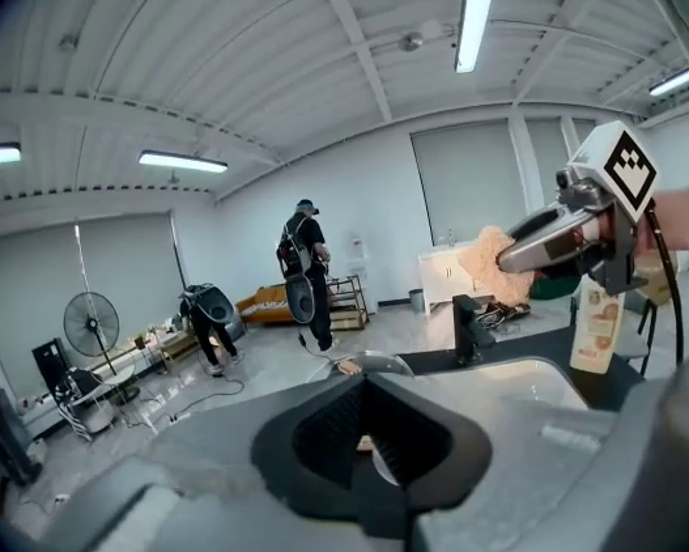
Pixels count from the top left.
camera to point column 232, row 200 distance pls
It's about 137.7 inches away.

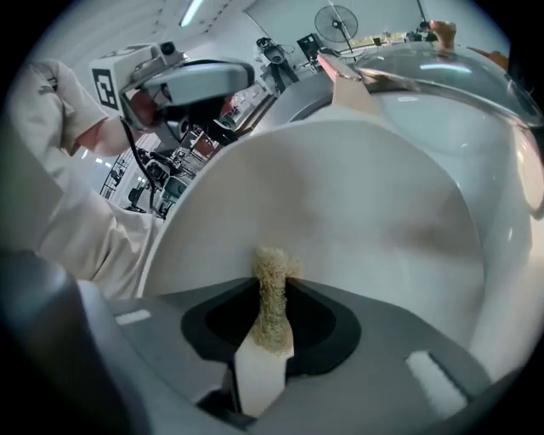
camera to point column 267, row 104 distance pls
It's about 106.0 inches away.

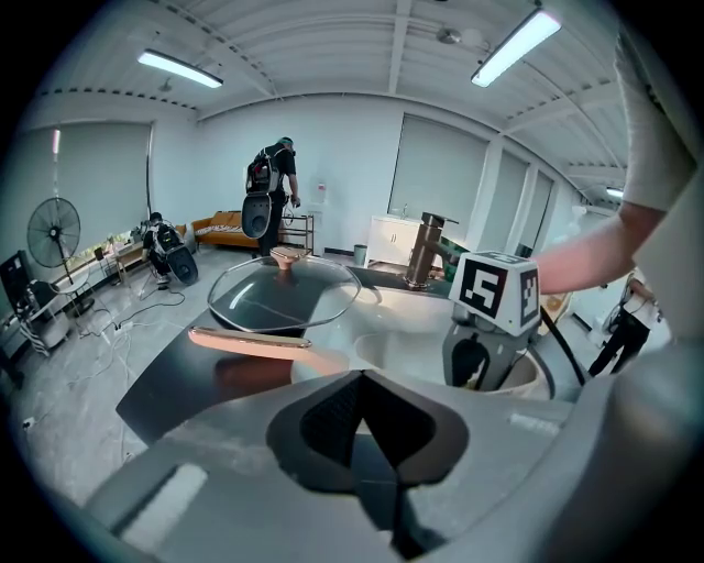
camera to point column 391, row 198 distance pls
It's about 96.2 inches away.

